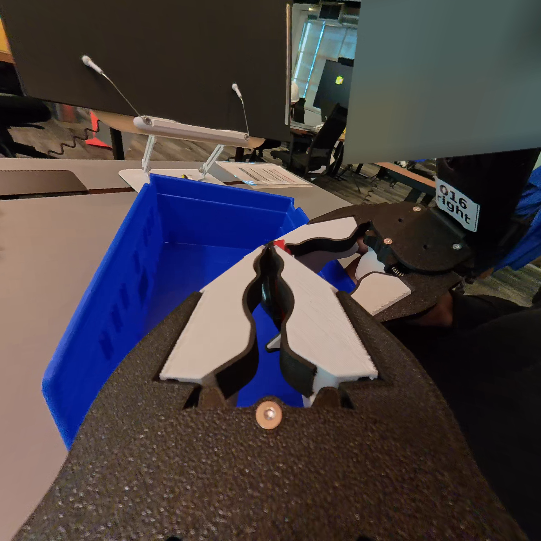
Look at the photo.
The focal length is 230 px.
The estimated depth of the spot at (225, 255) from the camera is 37.2 cm.
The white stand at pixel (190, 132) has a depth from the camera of 40.3 cm.
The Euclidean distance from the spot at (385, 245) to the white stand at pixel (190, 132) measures 39.7 cm.
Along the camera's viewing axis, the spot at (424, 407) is 5.7 cm out.
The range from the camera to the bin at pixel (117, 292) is 17.7 cm.
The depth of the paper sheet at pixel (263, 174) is 79.0 cm.
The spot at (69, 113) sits 280.8 cm from the camera.
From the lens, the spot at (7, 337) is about 20.1 cm away.
